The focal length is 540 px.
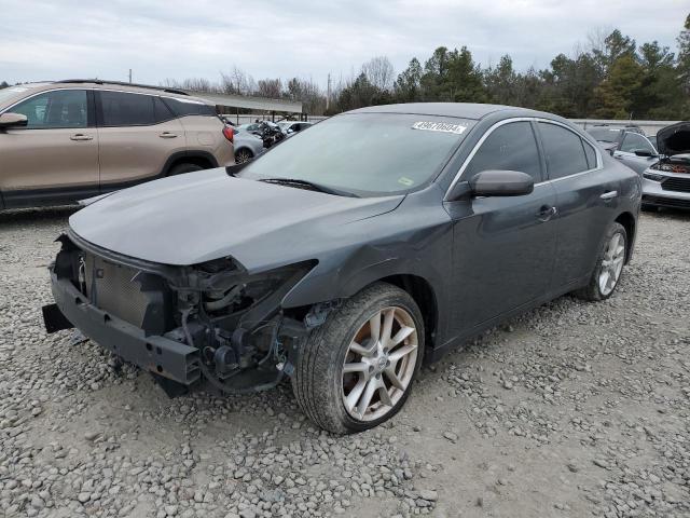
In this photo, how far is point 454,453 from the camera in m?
2.63

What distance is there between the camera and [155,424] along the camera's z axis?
2723 millimetres

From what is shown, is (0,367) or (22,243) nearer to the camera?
(0,367)

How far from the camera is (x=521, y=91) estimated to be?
59938 mm

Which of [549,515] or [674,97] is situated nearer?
[549,515]

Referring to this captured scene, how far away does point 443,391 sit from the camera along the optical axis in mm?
3197

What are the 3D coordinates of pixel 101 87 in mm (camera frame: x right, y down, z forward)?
(-3210, -2256, 7070)

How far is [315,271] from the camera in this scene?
2.32 metres

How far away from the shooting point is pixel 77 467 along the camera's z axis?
240 centimetres

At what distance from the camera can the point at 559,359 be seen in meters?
3.71

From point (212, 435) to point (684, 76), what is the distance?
57.7 metres

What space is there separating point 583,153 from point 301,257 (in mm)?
3041

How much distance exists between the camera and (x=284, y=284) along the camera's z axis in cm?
240

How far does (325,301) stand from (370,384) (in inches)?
23.7

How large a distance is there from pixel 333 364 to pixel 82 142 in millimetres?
5741

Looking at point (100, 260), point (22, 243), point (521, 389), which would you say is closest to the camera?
point (100, 260)

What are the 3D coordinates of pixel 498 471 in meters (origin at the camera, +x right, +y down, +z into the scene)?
(0.72, 1.00, 2.52)

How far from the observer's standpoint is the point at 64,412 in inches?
110

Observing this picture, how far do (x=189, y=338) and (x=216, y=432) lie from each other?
0.68m

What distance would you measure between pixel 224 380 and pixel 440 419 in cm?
123

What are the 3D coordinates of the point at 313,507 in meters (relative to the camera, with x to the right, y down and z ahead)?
(-0.13, 1.04, 2.24)

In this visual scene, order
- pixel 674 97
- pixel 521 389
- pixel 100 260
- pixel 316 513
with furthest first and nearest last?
pixel 674 97 > pixel 521 389 > pixel 100 260 > pixel 316 513

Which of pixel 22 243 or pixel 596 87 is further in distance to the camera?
pixel 596 87
